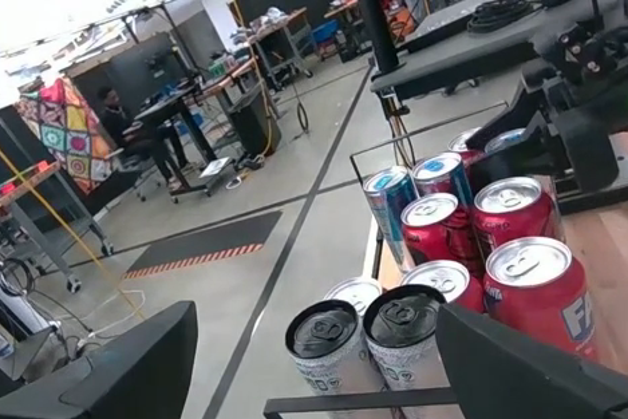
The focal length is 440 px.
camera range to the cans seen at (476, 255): 41cm
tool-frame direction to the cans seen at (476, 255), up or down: Down
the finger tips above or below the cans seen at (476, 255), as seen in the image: Below
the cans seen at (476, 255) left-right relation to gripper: Right
